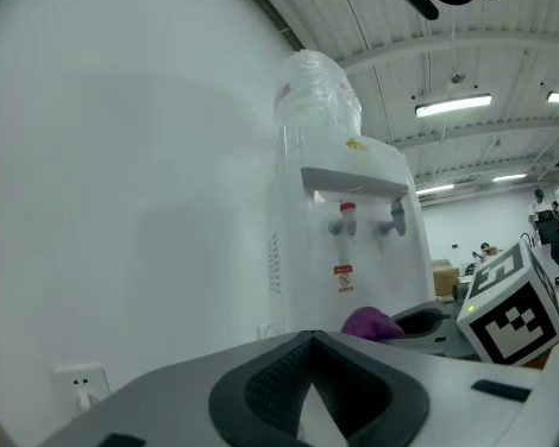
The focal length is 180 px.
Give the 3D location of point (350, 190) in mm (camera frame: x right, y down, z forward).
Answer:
(133, -65, 324)

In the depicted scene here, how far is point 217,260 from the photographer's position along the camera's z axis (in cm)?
44.3

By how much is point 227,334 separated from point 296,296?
11.69 inches

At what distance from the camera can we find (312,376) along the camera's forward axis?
0.285 ft

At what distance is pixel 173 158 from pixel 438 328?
56.9 cm

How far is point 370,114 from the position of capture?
2.513 metres

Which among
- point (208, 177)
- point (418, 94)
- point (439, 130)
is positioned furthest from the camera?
point (439, 130)

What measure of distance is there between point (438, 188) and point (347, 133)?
228.55 inches

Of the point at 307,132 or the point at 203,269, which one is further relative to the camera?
the point at 203,269

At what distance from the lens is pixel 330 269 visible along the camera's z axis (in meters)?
0.272

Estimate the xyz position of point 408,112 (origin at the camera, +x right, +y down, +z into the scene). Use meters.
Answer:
(2.046, -1.936, 2.295)

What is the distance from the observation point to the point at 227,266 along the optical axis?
1.515 ft

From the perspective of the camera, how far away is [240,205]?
1.807 ft

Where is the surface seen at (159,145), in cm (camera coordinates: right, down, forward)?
(-28.5, -18.6, 38.5)

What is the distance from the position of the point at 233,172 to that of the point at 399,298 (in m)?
0.554

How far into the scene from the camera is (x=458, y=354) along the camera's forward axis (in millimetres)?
74

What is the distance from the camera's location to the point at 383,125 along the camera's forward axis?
2.685 metres

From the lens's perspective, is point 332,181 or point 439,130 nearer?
point 332,181

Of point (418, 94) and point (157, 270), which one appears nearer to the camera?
point (157, 270)

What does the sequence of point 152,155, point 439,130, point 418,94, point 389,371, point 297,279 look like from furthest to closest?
point 439,130 > point 418,94 > point 152,155 > point 297,279 > point 389,371

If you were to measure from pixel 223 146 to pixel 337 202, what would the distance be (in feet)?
1.359

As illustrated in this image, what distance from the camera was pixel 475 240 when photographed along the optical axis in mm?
3519

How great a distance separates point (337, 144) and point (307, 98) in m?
0.228
